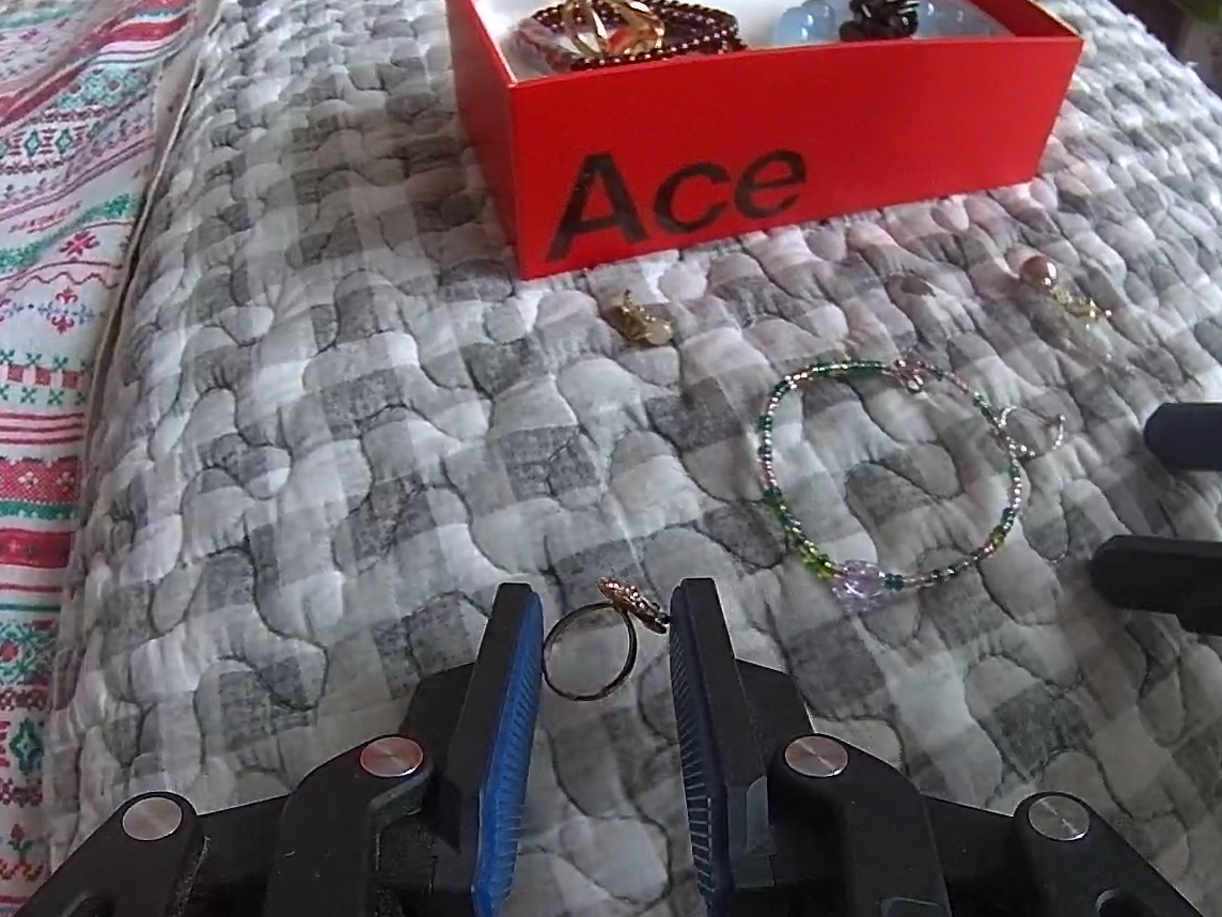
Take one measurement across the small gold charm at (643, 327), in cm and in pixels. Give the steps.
Real size ~ 1.7 cm
Endpoints: (612, 304), (666, 345)
Size in pixels = sqrt((666 - 612)**2 + (345 - 304)**2) = 68 px
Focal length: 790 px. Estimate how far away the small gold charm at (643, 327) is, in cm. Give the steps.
Distance from the camera = focal length * real size / size in pixels = 790 * 1.7 / 68 = 19.8 cm
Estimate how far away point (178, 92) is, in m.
0.312
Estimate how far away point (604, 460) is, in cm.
16.6
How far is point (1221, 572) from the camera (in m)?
0.117
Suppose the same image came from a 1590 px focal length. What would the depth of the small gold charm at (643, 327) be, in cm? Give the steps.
Distance from the camera = focal length * real size / size in pixels = 1590 * 1.7 / 68 = 39.8 cm
